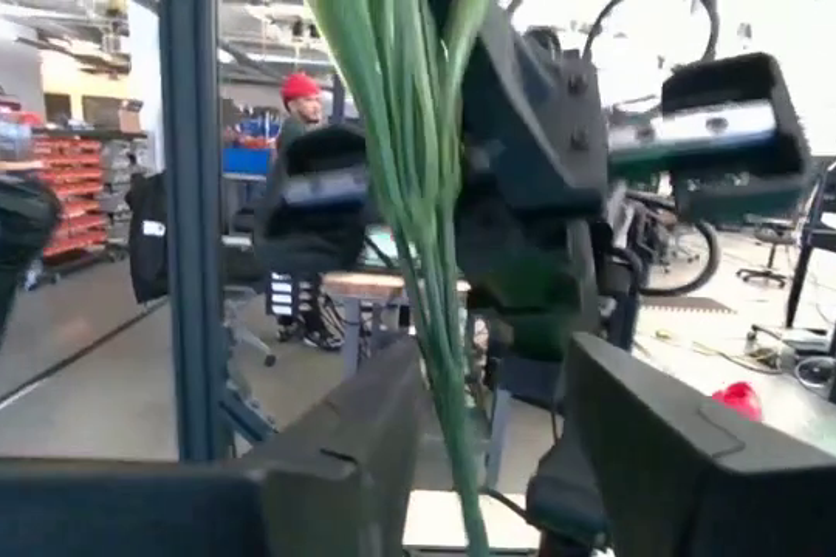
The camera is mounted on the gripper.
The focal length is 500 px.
[request] how much to nudge the hand left or right for the dark post near 189,78
In m, please.
[reply] 0.203 m to the left
[request] How far does the TCP still need to travel forward to reach the level of the dark post near 189,78, in m?
[reply] about 0.317 m
[request] How far is the dark post near 189,78 displaced vertically from the end effector's aim, in the end effector frame, in m?
[reply] 0.064 m up
